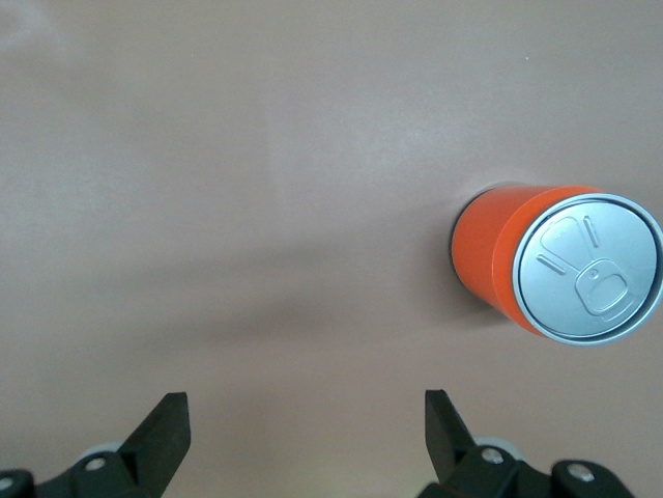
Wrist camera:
The camera sees the surface at <553, 118> at a depth of 59.4 cm.
The distance from the camera to the surface at <605, 115> comes out to 59.2 cm.
The distance from the camera to the surface at <274, 60> is 58.6 cm.
The estimated depth of the surface at <577, 202> from the camera is 41.8 cm.
The surface at <215, 108> sits 59.8 cm from the camera.
